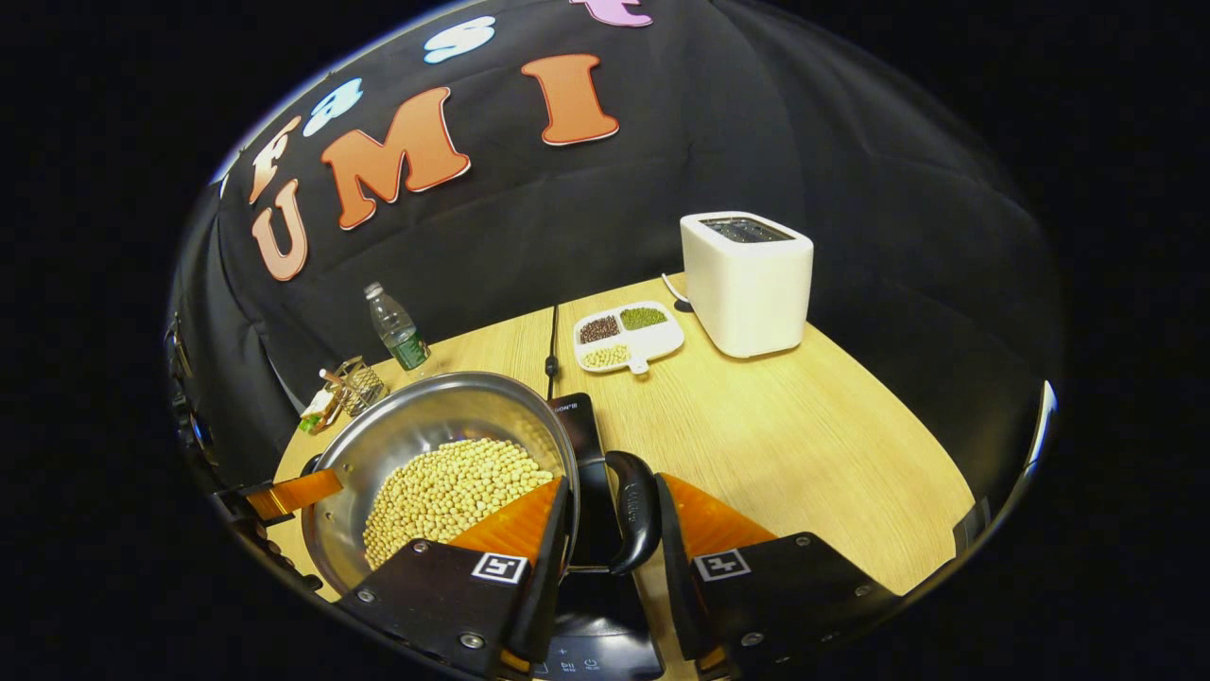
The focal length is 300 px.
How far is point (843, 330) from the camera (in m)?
0.626
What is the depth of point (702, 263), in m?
0.325
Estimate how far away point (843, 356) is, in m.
0.288
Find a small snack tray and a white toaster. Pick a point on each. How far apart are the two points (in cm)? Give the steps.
Small snack tray: pixel (619, 346), depth ≈ 41.2 cm
White toaster: pixel (750, 258), depth ≈ 24.1 cm
Gap across the image ≈ 14.4 cm
Depth gap = 41.2 - 24.1 = 17.1 cm
Total distance = √(gap across the image² + depth gap²) = √(14.4² + 17.1²) = 22.4 cm
